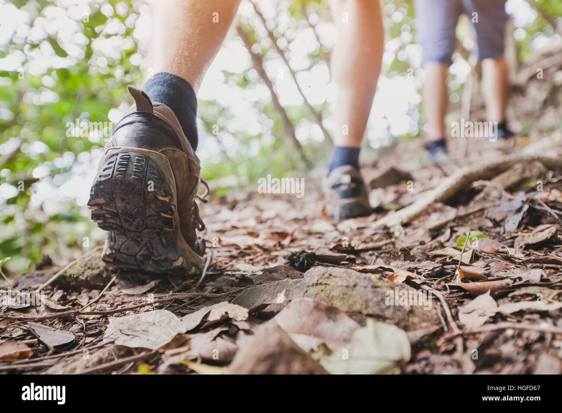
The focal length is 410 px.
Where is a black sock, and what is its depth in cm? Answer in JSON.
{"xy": [176, 100], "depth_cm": 53.6}
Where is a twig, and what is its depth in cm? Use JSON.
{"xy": [126, 308], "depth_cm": 47.4}
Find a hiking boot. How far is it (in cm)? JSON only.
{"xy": [148, 192], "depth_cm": 46.4}
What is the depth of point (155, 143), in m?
0.492
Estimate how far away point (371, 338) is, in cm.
34.4
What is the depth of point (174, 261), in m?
0.542
